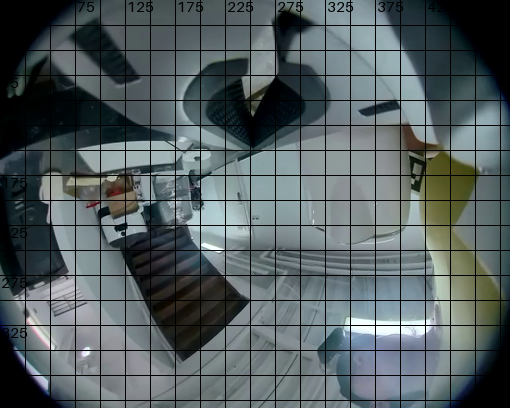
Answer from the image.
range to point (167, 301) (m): 1.31
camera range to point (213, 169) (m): 3.58
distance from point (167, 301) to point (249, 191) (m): 2.73
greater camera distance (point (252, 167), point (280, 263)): point (252, 167)
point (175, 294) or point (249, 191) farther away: point (249, 191)
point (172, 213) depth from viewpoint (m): 1.58
